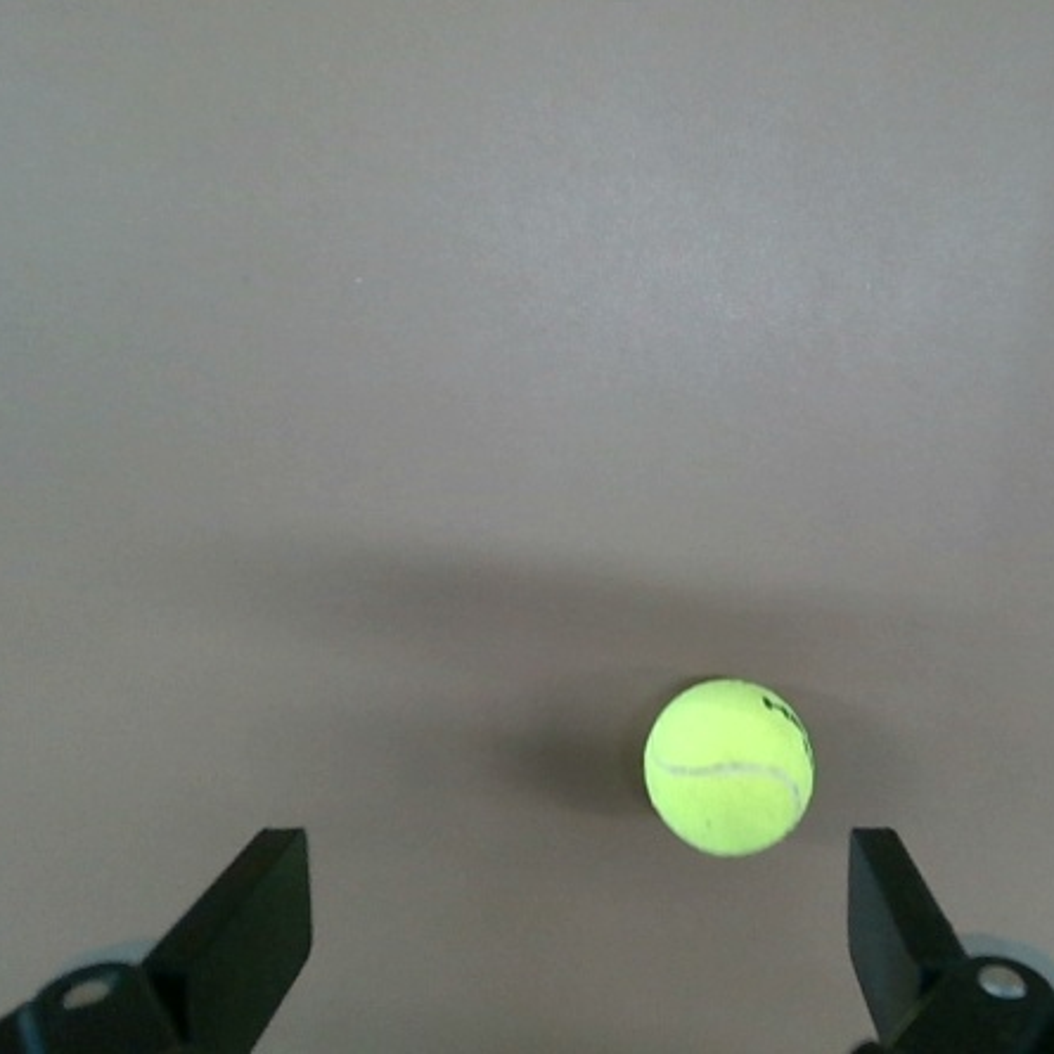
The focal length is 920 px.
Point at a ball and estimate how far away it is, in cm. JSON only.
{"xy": [733, 766], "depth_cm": 34.0}
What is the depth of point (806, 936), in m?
0.399
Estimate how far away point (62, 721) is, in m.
0.390
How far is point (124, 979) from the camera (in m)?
0.106
